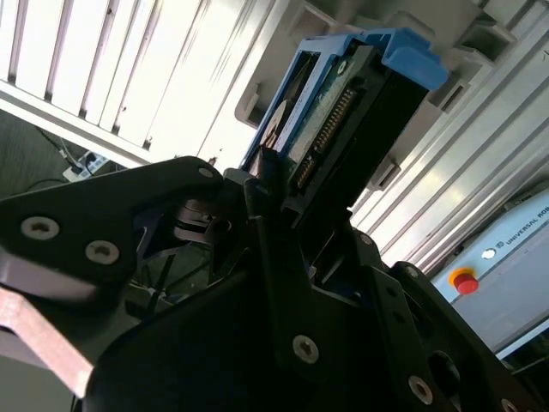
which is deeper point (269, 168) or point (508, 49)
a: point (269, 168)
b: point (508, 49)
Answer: b
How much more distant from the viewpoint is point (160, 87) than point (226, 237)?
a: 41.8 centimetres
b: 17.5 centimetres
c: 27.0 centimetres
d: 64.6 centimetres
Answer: c
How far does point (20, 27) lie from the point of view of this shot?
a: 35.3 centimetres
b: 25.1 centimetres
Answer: a
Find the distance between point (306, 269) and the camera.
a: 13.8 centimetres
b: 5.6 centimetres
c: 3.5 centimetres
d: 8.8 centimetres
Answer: d
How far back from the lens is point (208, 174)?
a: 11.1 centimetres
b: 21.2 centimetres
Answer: a
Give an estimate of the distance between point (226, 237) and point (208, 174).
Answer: 2.1 centimetres
